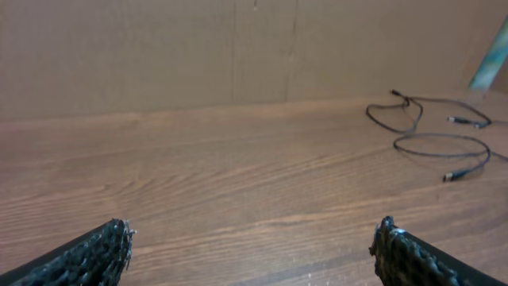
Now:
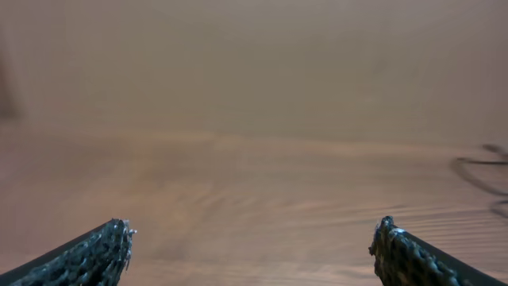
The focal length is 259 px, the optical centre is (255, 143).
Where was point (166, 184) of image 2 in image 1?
[89, 175]
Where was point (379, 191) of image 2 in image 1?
[304, 146]
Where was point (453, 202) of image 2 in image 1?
[365, 145]
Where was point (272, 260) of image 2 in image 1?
[208, 227]
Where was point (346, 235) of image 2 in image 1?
[275, 191]
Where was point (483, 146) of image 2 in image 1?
[390, 91]
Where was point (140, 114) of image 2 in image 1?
[47, 102]
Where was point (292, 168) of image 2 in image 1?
[223, 136]
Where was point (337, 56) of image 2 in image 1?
[254, 18]
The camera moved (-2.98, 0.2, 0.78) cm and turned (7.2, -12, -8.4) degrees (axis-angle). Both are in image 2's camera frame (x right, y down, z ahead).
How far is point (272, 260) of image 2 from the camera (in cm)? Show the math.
Match in image 1: (208, 227)
Lens distortion: small
Without the rotation = (208, 227) rotated by (-7.2, 12, 8.4) degrees = (247, 258)
Parallax in x = 247 - 272 = -25 px
Pixels from centre = 247 - 255 = -8 px
Depth = (focal length · move right - pixels from centre · move ahead) / parallax = (259 · (-2.98) - (-8) · 0.78) / (-25) = (-771.82 - (-6.24)) / (-25) = -765.58 / (-25) = 30.6 cm
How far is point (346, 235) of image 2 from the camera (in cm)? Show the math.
Match in image 1: (275, 191)
Lens distortion: small
Without the rotation = (275, 191) rotated by (-7.2, 12, 8.4) degrees = (322, 235)
Parallax in x = 322 - 346 = -24 px
Pixels from centre = 322 - 255 = 67 px
Depth = (focal length · move right - pixels from centre · move ahead) / parallax = (259 · (-2.98) - 67 · 0.78) / (-24) = (-771.82 - 52.26) / (-24) = -824.08 / (-24) = 34.3 cm
